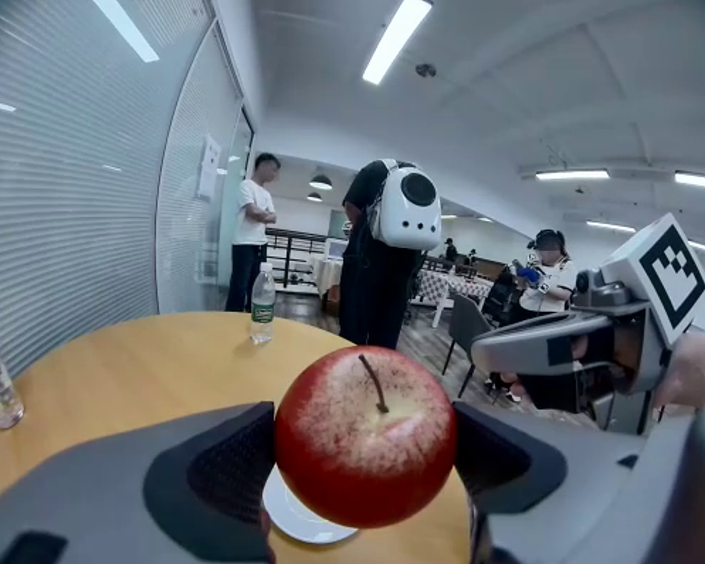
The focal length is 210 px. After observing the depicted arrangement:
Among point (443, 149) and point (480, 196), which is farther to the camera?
point (480, 196)

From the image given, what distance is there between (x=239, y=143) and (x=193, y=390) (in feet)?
8.92

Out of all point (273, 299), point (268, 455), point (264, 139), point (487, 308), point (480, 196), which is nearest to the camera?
point (268, 455)

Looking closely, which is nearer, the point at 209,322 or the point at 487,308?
the point at 209,322

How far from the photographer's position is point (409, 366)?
3.01 inches

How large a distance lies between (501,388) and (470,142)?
429.6cm

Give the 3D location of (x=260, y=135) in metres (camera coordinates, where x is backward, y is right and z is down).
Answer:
(-2.699, -1.326, -2.128)

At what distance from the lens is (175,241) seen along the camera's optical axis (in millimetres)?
1178

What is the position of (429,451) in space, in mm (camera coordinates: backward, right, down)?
(-52, 24, 53)

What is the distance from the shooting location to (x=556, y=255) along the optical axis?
1.38 meters

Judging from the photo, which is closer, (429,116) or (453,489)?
(453,489)

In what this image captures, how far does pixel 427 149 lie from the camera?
3.36 metres

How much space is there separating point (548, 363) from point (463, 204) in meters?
4.49

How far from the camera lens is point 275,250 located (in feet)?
11.20

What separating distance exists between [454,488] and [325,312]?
9.031ft

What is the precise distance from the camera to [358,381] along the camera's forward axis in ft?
0.22

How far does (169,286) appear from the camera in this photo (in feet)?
3.78

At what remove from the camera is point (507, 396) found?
5.052 ft

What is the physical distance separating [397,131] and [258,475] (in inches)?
161.88

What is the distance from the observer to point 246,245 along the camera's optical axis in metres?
2.12

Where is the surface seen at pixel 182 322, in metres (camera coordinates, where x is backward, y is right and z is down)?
(-0.603, -0.566, 0.121)

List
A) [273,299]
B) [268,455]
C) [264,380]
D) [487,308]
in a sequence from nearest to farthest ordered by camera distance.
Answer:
[268,455] → [264,380] → [273,299] → [487,308]

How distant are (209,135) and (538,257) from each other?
2.72m
